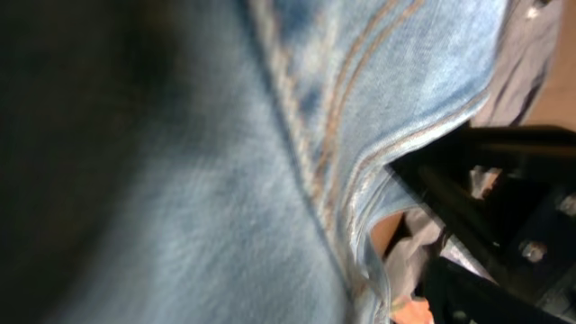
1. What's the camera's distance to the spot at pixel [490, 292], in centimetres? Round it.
7
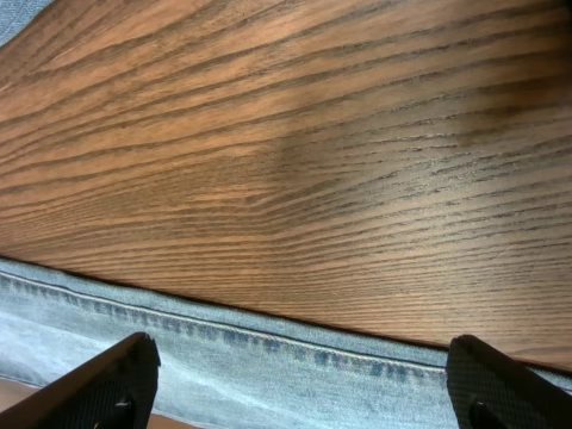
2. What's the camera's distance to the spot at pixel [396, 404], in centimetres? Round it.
21
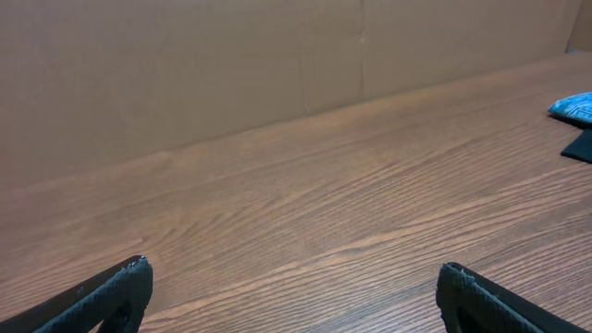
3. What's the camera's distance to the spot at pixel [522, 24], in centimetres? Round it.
75
